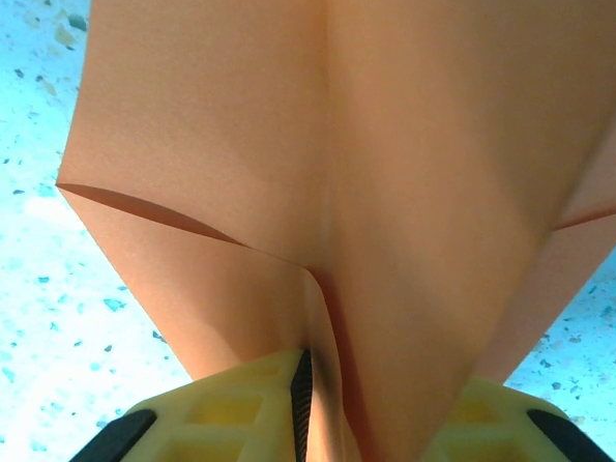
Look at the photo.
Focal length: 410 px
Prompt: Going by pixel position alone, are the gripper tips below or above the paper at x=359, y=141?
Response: below

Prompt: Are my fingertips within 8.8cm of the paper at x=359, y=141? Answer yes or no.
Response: yes

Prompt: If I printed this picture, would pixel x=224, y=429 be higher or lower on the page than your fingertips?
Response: lower

